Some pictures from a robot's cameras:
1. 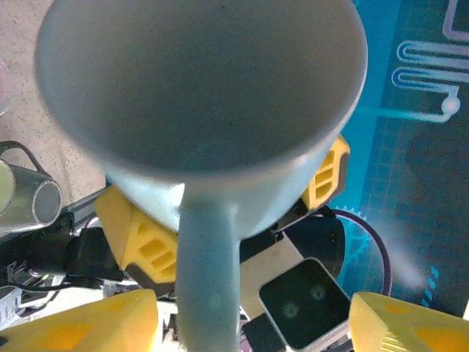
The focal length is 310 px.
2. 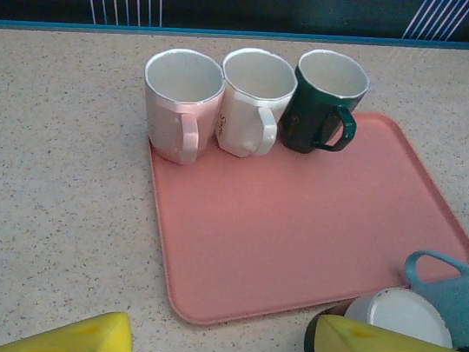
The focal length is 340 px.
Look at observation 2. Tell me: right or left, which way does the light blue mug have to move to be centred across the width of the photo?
left
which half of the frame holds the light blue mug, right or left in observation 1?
left
